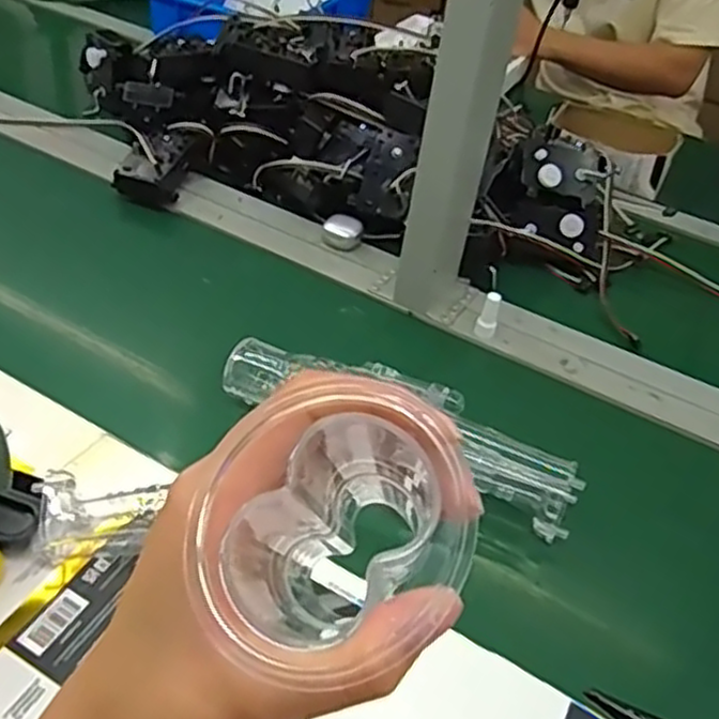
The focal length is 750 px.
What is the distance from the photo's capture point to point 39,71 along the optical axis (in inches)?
78.50

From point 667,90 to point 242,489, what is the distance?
1.372 metres

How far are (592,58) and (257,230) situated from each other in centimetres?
77.6

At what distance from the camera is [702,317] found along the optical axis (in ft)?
2.905

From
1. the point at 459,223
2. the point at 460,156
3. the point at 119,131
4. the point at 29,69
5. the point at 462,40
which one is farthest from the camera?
the point at 29,69

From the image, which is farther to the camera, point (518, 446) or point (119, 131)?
point (119, 131)

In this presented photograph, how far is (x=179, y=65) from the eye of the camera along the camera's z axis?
3.174 ft

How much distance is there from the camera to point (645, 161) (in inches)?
40.12

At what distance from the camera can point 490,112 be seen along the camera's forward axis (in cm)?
67.9

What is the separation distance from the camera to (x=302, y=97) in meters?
0.911

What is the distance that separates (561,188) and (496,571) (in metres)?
0.504

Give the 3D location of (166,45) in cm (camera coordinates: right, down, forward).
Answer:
(-26.1, -42.4, 99.4)

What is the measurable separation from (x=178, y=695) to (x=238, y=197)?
78.1 centimetres

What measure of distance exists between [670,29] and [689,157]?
237mm

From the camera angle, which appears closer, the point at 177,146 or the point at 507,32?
the point at 507,32

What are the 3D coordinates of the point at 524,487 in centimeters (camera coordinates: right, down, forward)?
(13.2, 10.1, 60.8)

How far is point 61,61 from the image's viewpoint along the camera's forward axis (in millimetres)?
1477

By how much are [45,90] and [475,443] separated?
1901 mm

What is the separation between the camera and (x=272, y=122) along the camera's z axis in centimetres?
94.0

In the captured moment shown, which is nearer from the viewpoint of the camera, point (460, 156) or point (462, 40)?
point (462, 40)

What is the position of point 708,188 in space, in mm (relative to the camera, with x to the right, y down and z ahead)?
(563, -275, 1195)

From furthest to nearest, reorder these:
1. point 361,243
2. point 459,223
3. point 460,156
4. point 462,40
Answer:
1. point 361,243
2. point 459,223
3. point 460,156
4. point 462,40

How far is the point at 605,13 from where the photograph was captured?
1.354 m
